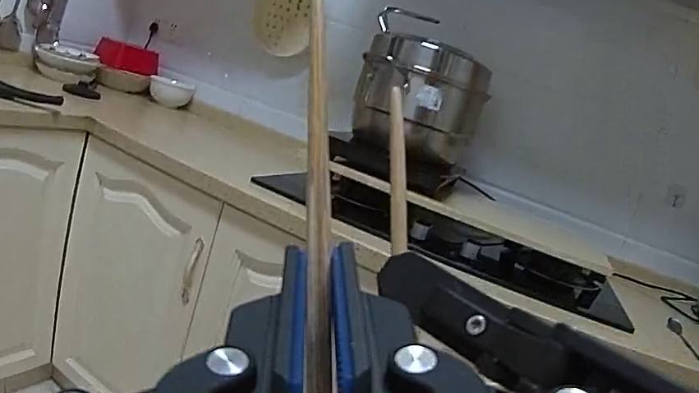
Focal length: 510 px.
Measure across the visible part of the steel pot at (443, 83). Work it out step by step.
True span ≈ 26.9 cm
Opposite edges: (363, 66), (482, 109)
Apparent span = √((482 - 363)² + (109 - 66)²) = 127 px
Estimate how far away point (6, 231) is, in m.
0.94
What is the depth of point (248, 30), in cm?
156.9
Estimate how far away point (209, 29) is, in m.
1.64
